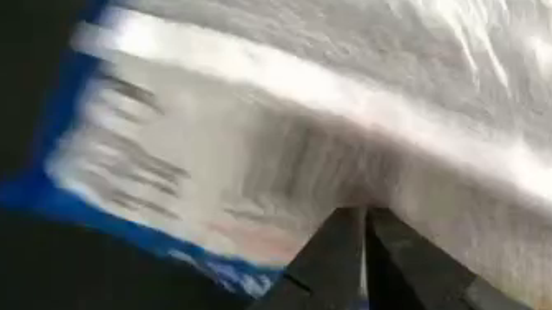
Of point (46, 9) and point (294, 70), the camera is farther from point (46, 9).
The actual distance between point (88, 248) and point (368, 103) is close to 94mm.
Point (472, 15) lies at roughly 112mm from the camera.
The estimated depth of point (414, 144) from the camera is 112mm.
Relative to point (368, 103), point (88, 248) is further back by 45mm.
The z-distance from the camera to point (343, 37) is 116mm.
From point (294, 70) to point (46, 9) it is 97mm.
